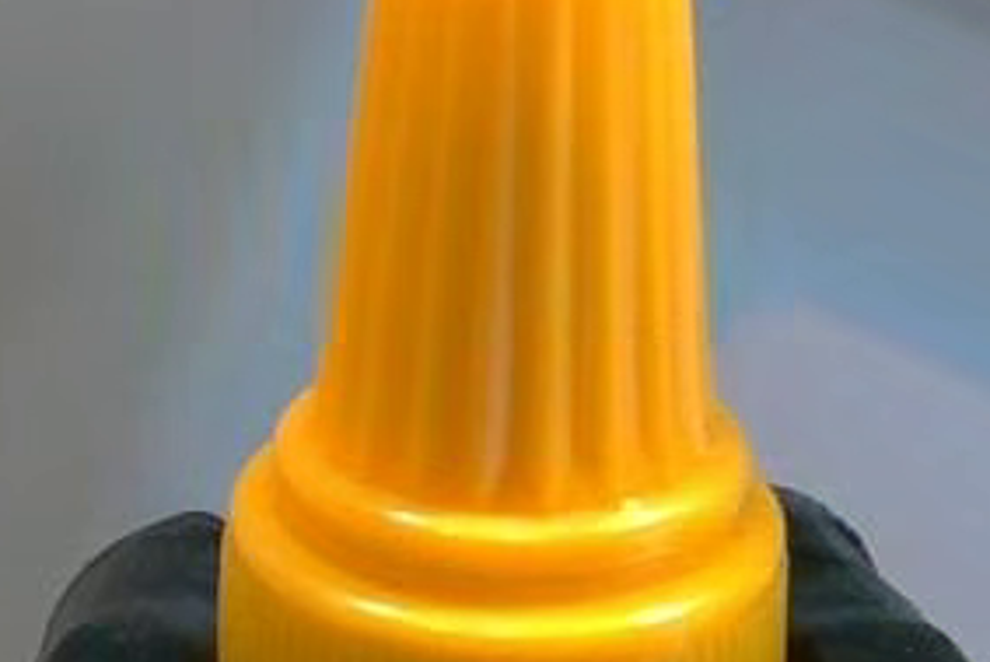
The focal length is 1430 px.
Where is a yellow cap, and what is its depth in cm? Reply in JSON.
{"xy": [505, 548], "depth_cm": 5.9}
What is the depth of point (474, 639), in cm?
5.8
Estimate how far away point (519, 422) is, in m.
0.059
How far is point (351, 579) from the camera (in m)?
0.061
